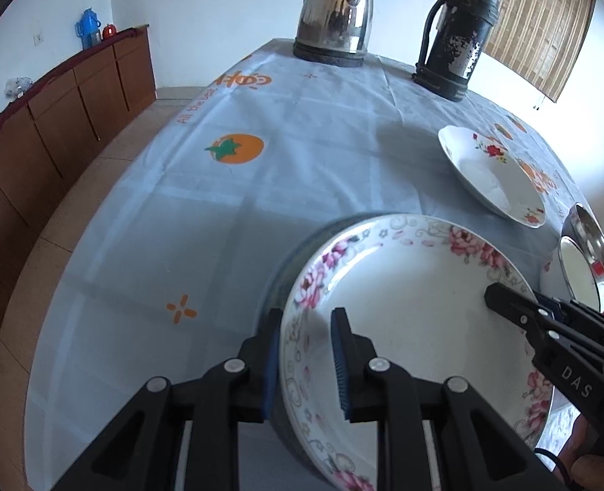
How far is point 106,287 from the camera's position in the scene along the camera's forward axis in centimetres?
14.6

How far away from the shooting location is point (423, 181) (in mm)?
246

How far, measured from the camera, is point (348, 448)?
0.10 m

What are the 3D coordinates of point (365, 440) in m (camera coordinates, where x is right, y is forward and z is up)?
(0.034, 0.107, -0.105)

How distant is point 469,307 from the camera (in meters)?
0.15

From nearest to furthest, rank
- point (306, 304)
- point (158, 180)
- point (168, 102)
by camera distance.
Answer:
1. point (306, 304)
2. point (158, 180)
3. point (168, 102)

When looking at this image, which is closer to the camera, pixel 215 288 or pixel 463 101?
pixel 215 288

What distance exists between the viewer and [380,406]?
6.3 centimetres

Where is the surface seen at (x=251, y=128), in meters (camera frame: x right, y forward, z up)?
(-0.056, 0.262, 0.130)

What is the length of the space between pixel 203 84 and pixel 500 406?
2436 mm

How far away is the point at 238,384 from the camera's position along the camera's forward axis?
71 mm

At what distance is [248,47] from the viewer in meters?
1.48

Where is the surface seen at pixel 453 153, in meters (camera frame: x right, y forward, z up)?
(0.190, 0.272, 0.118)

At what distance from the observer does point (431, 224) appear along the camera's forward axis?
16.1cm

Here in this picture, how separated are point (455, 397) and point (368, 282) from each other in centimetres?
10.1

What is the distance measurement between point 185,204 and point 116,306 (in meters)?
0.10

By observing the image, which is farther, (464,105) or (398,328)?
(464,105)

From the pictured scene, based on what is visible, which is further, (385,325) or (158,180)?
(158,180)

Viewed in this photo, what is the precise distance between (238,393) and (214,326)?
0.08m

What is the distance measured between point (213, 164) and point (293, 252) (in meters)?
0.12

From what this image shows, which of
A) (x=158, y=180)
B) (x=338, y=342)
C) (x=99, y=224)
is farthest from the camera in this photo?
(x=158, y=180)

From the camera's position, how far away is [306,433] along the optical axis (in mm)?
82

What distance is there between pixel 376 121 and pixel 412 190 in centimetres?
13.1
